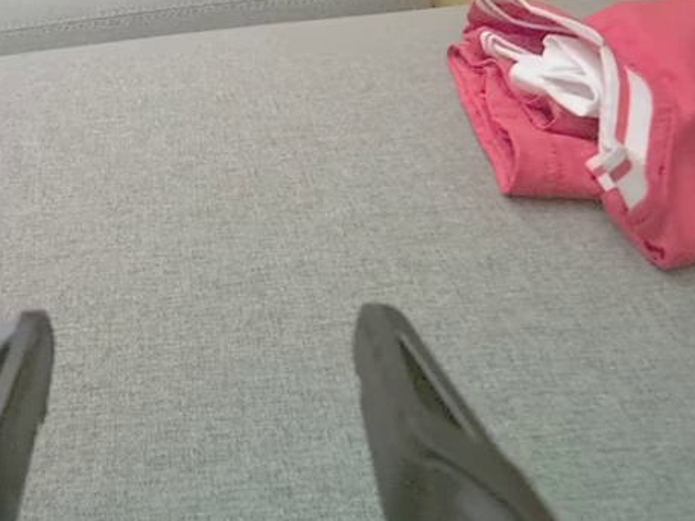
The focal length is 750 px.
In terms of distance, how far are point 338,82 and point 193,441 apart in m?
0.217

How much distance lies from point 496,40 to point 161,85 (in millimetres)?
153

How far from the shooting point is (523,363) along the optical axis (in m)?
0.217

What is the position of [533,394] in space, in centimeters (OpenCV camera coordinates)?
(4.7, 3.5, 20.9)

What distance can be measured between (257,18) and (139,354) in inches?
19.97

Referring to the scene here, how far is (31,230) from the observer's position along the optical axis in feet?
0.822

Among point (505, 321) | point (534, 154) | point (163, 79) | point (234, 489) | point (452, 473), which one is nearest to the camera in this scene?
point (452, 473)

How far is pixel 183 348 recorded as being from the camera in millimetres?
211

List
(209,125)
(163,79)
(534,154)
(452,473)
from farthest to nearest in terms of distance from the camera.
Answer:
1. (163,79)
2. (209,125)
3. (534,154)
4. (452,473)

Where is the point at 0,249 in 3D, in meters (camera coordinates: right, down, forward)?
(-0.118, -0.004, 0.240)

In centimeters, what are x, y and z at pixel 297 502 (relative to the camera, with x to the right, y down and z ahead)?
(-1.2, 5.8, 17.9)

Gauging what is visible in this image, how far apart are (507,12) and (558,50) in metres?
0.046

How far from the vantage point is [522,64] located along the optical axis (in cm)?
31.6

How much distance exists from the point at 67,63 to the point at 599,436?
32.8 cm

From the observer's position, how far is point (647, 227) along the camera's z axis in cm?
24.7

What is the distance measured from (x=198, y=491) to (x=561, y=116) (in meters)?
0.196

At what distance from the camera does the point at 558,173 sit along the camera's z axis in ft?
0.896

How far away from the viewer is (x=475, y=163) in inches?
11.70

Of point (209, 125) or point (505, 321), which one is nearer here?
point (505, 321)

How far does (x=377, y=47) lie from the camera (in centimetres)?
40.0

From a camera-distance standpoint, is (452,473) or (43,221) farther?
(43,221)

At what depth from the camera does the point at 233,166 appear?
289 millimetres

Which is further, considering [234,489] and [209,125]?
[209,125]
